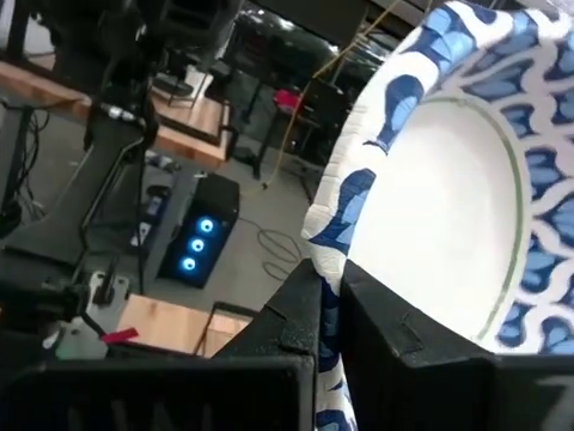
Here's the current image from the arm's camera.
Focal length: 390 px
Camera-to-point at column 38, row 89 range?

around 125.0 centimetres

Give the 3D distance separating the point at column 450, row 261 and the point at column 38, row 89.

around 144.6 centimetres

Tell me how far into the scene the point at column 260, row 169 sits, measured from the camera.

around 457.3 centimetres

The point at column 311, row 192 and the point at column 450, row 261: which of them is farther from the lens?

the point at column 311, row 192

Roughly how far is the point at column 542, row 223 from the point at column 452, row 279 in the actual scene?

around 5.4 centimetres

